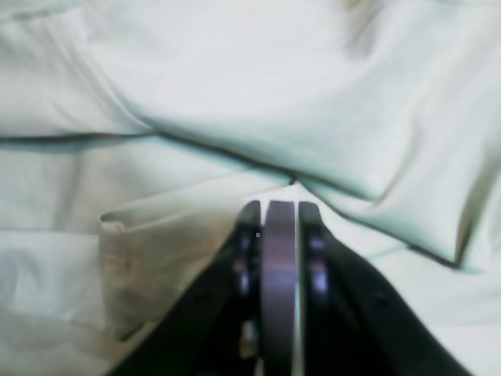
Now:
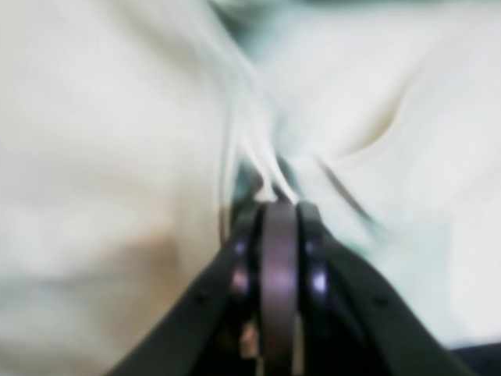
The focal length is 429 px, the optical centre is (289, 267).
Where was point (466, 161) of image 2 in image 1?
hidden
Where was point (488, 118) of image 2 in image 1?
hidden
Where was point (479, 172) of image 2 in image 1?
hidden
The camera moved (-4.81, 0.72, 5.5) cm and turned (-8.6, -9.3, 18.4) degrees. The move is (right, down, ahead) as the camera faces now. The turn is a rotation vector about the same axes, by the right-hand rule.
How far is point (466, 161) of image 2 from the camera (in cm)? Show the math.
Same point in image 1: hidden, so can't triangulate
Depth ≈ 12.4 cm
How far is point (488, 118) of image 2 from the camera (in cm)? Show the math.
Same point in image 1: hidden, so can't triangulate
Depth ≈ 11.9 cm
